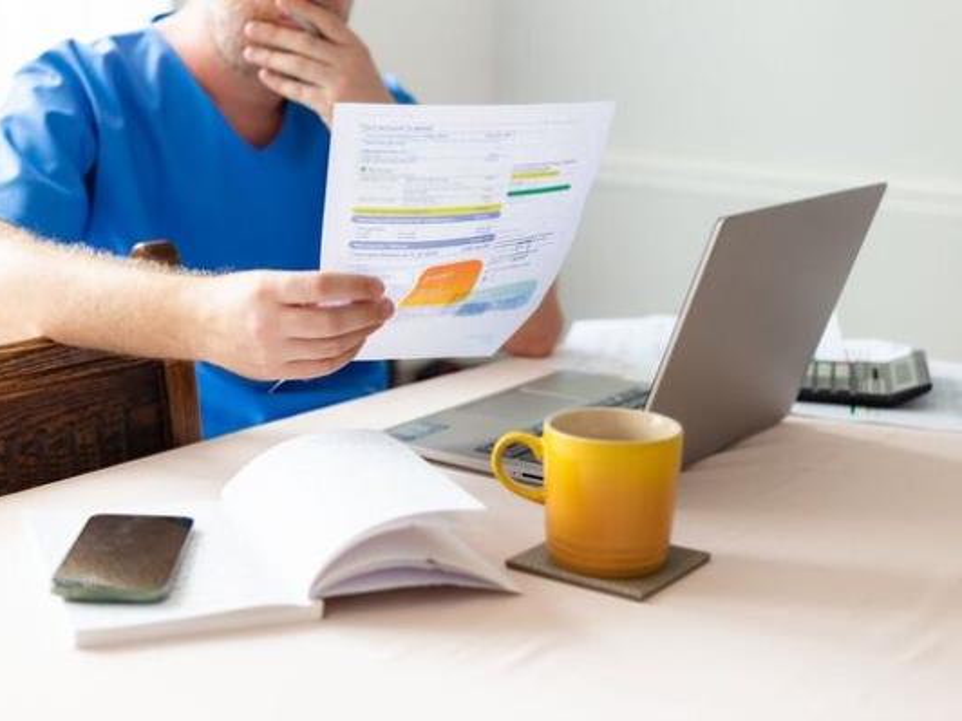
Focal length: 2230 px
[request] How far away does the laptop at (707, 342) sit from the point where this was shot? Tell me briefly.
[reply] 1.48 m or so.
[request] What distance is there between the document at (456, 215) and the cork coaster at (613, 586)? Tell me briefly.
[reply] Close to 0.31 m.
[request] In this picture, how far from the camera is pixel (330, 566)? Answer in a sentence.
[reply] The camera is 1.28 m from pixel (330, 566).
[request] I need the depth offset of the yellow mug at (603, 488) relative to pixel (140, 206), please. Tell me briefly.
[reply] Estimated -0.60 m.
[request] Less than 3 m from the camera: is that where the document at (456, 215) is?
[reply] Yes
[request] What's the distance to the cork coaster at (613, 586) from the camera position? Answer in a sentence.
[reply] Its depth is about 1.31 m.
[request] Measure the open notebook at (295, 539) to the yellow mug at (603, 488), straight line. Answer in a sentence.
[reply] The distance is about 0.18 m.
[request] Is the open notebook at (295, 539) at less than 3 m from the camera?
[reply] Yes
